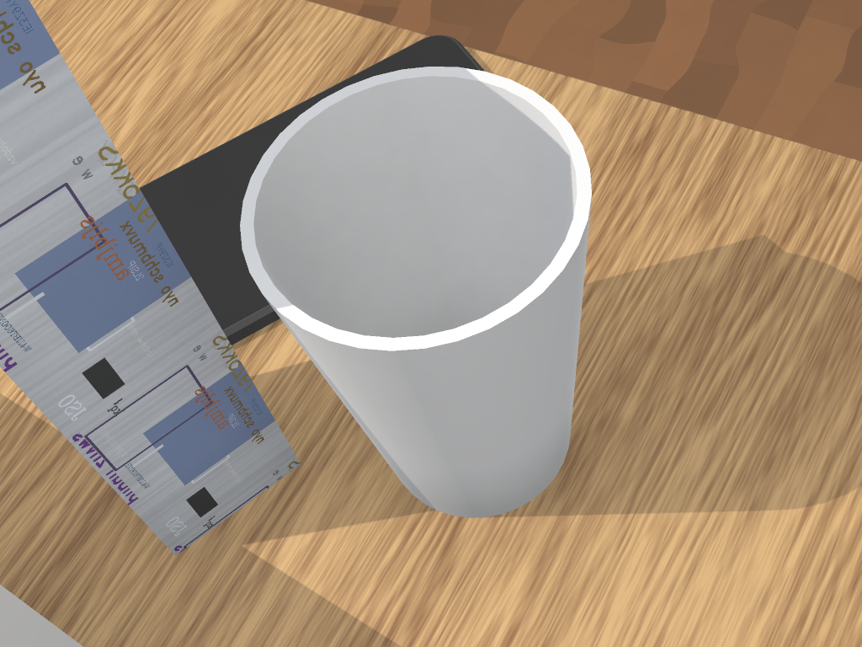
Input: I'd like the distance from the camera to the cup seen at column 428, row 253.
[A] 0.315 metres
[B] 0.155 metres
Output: A
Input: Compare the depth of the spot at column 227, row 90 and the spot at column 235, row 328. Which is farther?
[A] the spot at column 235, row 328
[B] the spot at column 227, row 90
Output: B
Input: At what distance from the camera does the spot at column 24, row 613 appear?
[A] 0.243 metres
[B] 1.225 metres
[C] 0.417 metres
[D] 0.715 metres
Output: A
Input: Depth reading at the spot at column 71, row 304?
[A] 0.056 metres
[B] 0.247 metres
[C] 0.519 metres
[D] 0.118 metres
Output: B
